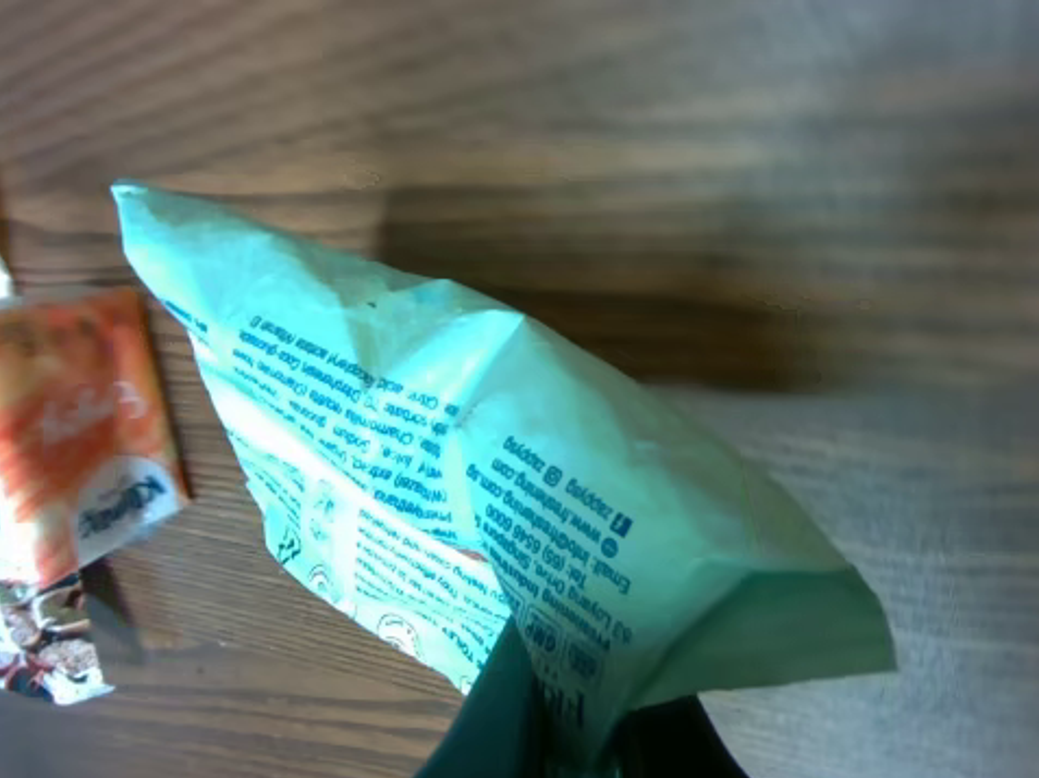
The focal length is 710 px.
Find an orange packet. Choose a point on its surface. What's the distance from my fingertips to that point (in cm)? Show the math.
Where the fingertips would meet: at (593, 649), depth ≈ 9.5 cm
Orange packet: at (31, 389), depth ≈ 18.1 cm
Forward = object depth − fingertip depth = 18.1 − 9.5 = 8.6 cm
Right of the fingertips ≈ -14.6 cm
Down from the fingertips ≈ -3.5 cm
Distance = √(forward² + right² + down²) = √(8.6² + (-14.6)² + (-3.5)²) = 17.3 cm
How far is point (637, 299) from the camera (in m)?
0.15
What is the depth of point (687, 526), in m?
0.07
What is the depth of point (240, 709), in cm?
26.6
